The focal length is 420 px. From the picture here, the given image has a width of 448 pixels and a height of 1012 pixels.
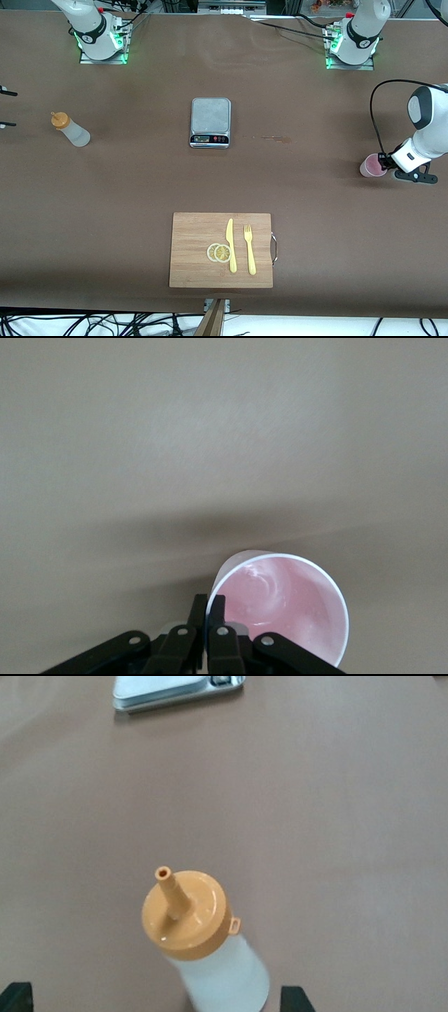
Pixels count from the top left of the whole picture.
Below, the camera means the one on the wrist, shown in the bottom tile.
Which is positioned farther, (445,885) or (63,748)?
(63,748)

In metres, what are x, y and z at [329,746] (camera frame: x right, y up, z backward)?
(0.127, 0.118, -0.522)

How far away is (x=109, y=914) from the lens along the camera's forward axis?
0.446 meters

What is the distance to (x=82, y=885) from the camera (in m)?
0.475

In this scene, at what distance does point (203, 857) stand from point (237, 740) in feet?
0.602

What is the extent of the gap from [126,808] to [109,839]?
1.92 inches

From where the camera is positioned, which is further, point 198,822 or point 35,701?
point 35,701

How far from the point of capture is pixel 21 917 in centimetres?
46.6

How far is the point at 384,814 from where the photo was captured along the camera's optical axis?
452mm

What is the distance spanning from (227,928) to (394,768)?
327 mm

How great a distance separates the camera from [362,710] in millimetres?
547

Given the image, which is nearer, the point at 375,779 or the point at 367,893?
the point at 367,893

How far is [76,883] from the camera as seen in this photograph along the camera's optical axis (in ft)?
1.568

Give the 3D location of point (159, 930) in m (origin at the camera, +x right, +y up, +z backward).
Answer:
(-0.038, -0.050, -0.244)

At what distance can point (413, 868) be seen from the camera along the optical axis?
412 millimetres

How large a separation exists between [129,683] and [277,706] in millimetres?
228

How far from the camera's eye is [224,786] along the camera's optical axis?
51.9cm

